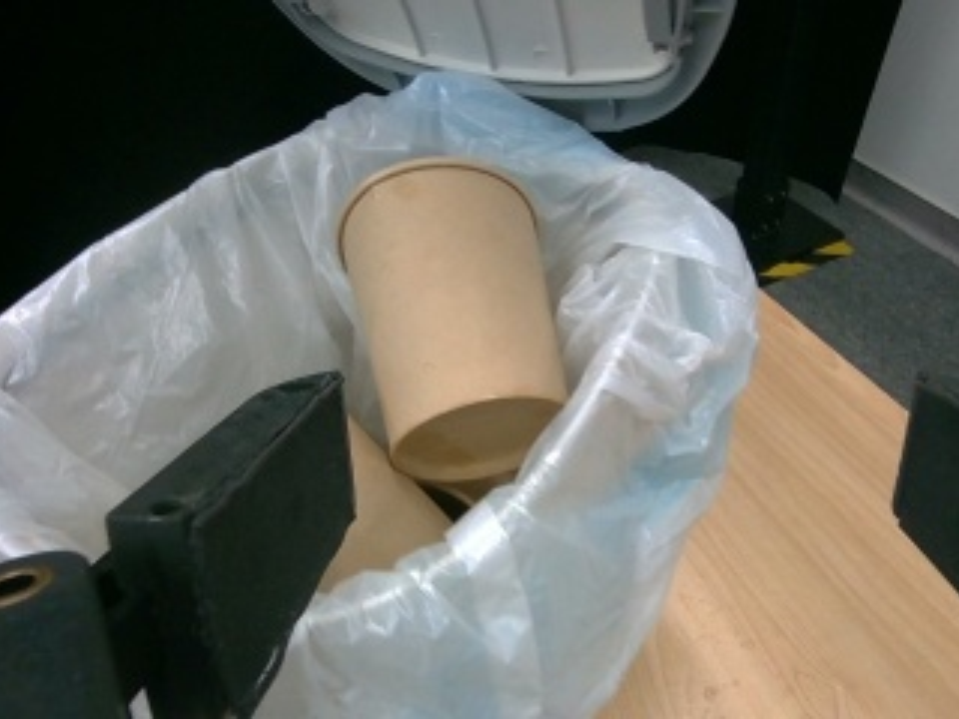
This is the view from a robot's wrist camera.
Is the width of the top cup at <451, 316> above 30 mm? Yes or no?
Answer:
Yes.
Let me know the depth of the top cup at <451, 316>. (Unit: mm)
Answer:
Approximately 178 mm.
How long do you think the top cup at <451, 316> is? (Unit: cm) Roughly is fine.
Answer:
Approximately 10 cm.
